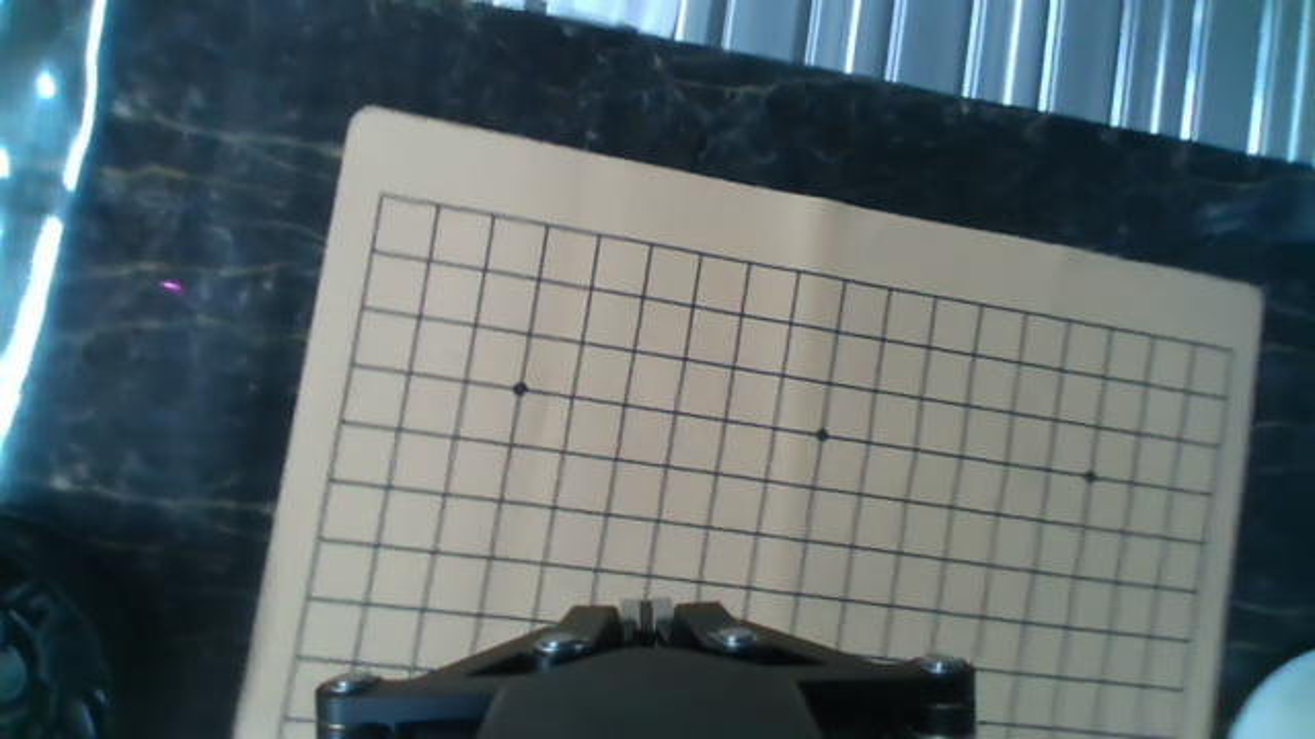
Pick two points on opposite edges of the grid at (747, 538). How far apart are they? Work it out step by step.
Actual span ≈ 40.4 cm
Edge pixels: (334, 465), (1194, 617)
Span in pixels = √((1194 − 334)² + (617 − 465)²) = 873 px
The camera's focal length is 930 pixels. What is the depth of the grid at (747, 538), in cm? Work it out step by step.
Depth = focal length × actual span ÷ span in pixels = 930 × 40.4 ÷ 873 = 43.0 cm
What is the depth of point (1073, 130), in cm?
44.5
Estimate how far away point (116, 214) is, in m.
0.36
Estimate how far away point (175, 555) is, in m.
0.36
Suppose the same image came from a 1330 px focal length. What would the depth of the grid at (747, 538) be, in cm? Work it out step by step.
Depth = focal length × actual span ÷ span in pixels = 1330 × 40.4 ÷ 873 = 61.5 cm
